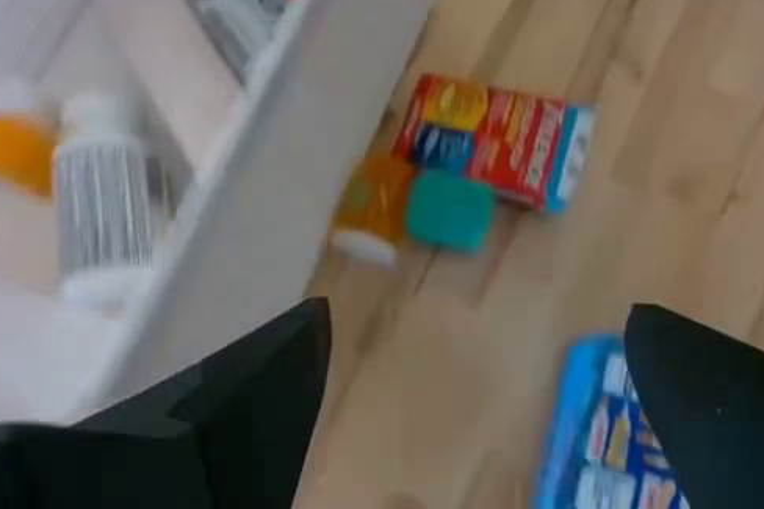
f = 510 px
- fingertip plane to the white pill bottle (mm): 177
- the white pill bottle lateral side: left
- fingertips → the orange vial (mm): 333
